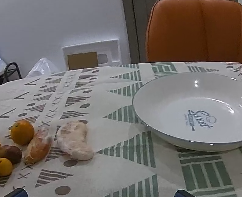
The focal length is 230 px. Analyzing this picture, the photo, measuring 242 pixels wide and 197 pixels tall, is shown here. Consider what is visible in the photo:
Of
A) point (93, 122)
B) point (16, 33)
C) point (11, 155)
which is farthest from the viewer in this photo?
point (16, 33)

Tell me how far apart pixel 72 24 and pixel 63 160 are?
5.331ft

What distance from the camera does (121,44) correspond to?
177.8 centimetres

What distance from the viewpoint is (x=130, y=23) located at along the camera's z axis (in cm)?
169.7

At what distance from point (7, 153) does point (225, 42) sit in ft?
2.589

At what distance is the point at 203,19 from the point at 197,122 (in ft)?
1.960

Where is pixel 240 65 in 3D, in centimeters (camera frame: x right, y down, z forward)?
(29.5, -9.0, 50.8)

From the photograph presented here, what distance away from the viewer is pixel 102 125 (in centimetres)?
35.0

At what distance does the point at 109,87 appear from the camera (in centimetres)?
47.1

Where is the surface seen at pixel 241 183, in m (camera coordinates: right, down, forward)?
(0.140, 0.089, 0.221)

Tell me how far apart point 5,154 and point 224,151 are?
300 millimetres

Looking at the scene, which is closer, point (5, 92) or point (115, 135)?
point (115, 135)

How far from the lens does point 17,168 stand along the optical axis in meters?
0.286

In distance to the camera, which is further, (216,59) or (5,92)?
(216,59)

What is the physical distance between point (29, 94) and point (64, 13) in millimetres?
1379

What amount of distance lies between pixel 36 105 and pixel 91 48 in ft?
4.601

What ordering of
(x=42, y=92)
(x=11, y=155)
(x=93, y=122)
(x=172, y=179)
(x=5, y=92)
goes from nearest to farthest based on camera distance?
(x=172, y=179), (x=11, y=155), (x=93, y=122), (x=42, y=92), (x=5, y=92)

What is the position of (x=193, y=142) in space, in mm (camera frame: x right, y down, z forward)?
(80, 46, 238)

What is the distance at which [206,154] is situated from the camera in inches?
10.62

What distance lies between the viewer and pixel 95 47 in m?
1.781

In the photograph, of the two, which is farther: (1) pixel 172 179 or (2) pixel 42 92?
(2) pixel 42 92

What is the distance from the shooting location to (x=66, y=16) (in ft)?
5.600

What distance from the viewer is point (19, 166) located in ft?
0.943
